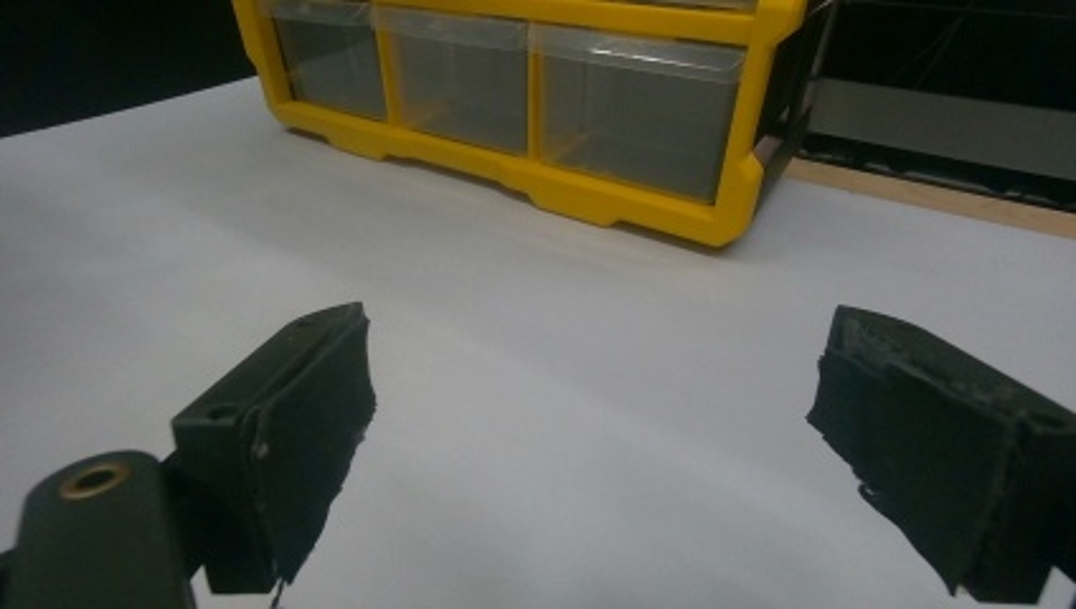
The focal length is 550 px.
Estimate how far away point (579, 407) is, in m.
0.215
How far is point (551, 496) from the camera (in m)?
0.183
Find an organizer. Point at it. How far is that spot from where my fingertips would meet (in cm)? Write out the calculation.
Where the fingertips would meet: at (580, 336), depth ≈ 11.2 cm
Organizer: at (623, 107), depth ≈ 29.7 cm
Ahead = object depth − fingertip depth = 29.7 − 11.2 = 18.5 cm
Right of the fingertips ≈ 3.7 cm
Down from the fingertips ≈ -11.2 cm
Total distance = √(ahead² + right² + down²) = √(18.5² + 3.7² + (-11.2)²) = 21.9 cm
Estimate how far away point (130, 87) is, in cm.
51.8
